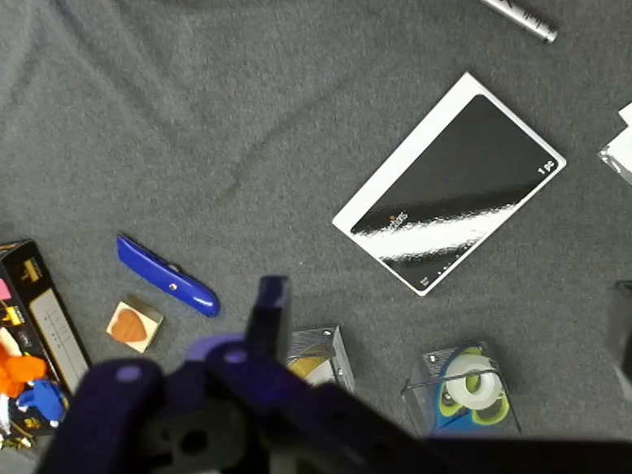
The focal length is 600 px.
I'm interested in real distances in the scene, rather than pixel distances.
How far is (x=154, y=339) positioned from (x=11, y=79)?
33.0 cm

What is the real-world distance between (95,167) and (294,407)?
24.63 inches

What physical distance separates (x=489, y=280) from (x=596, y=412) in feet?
0.650

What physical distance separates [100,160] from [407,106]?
0.337m

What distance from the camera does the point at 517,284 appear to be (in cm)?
59.9

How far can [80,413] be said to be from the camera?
0.098 m

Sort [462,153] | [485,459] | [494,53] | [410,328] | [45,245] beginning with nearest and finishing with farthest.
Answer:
1. [485,459]
2. [494,53]
3. [462,153]
4. [410,328]
5. [45,245]

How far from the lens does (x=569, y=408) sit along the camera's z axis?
0.642 metres

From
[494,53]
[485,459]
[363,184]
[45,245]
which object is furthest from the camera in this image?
[45,245]

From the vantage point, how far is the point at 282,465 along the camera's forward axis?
0.316 feet

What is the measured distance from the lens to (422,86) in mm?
544

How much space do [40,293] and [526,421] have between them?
1.928ft

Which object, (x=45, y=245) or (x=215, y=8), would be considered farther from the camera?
(x=45, y=245)

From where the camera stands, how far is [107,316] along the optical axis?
743 mm

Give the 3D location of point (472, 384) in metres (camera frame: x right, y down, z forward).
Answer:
(0.160, 0.151, 0.602)

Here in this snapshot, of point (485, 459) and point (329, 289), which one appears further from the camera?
point (329, 289)

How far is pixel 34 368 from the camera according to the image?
0.743 meters

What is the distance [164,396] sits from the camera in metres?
0.110

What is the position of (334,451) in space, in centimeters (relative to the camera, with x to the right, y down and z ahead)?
(0.3, 3.0, 8.3)

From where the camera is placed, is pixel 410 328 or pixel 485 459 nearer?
pixel 485 459

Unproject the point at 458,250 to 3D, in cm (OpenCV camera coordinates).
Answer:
(14.4, 1.4, 59.8)

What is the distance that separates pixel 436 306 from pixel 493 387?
0.099m

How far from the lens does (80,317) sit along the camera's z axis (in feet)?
2.478
